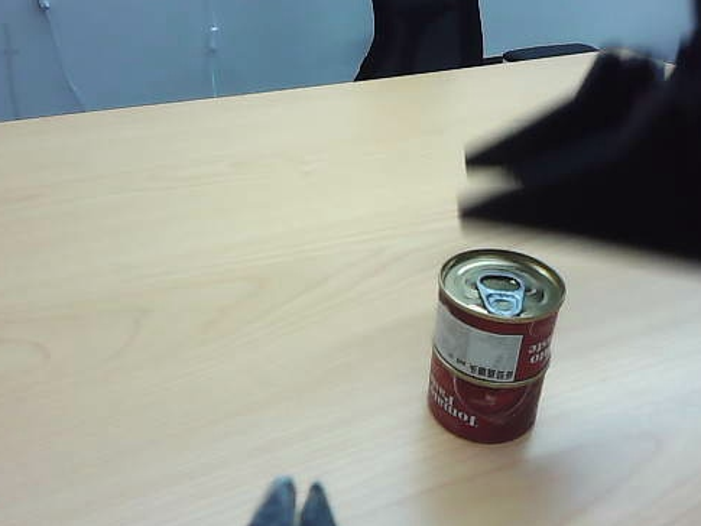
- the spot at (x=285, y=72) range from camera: 211.5 centimeters
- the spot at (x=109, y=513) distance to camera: 27.6 centimeters
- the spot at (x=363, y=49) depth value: 217.3 centimeters
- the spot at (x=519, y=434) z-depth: 31.0 centimeters
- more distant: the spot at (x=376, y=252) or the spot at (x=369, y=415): the spot at (x=376, y=252)
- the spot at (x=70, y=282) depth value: 42.2 centimeters
